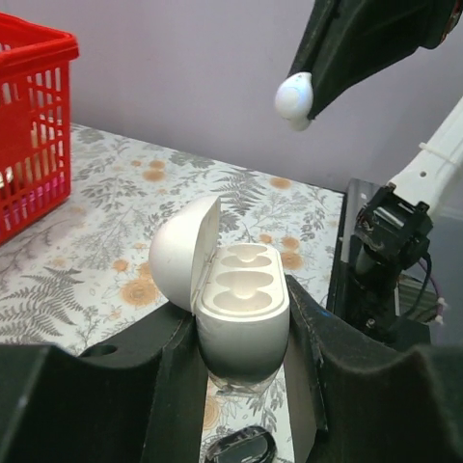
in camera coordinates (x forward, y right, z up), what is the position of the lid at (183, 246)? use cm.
(9.5, -1.7, -0.3)
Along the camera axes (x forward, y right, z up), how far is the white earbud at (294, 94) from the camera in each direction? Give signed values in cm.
(15.7, 1.9, 5.8)
